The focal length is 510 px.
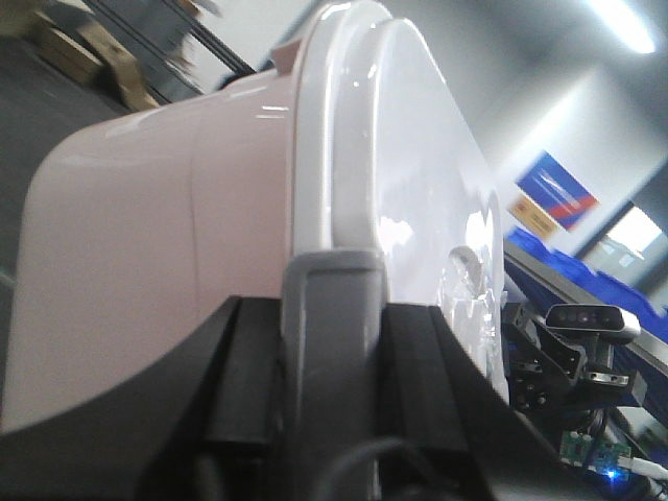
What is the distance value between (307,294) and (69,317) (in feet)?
0.405

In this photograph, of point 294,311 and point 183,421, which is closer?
point 183,421

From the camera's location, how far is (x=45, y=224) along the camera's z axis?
198 mm

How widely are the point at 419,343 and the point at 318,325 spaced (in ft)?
0.063

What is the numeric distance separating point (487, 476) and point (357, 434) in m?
0.030

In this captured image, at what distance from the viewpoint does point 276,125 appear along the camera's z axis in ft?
0.496

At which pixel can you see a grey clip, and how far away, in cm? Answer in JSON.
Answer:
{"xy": [333, 292], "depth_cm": 10.3}

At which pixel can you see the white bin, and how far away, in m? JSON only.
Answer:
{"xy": [158, 229], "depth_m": 0.168}

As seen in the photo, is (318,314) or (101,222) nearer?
(318,314)

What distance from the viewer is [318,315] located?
0.330 feet

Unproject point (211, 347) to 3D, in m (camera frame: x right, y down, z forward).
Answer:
(-0.019, 0.021, 0.093)

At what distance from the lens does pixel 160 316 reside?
16.8 centimetres

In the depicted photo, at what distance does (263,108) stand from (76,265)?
0.300 ft

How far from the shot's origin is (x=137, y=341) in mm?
173

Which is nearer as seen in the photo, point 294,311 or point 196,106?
point 294,311

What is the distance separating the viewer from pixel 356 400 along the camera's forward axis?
0.308 ft

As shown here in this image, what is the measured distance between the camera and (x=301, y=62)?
13.5cm

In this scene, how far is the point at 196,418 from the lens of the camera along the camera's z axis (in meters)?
0.077

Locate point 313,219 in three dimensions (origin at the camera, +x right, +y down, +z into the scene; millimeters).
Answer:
(-1, -2, 114)

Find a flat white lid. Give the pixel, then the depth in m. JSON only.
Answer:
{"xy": [418, 187], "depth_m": 0.164}
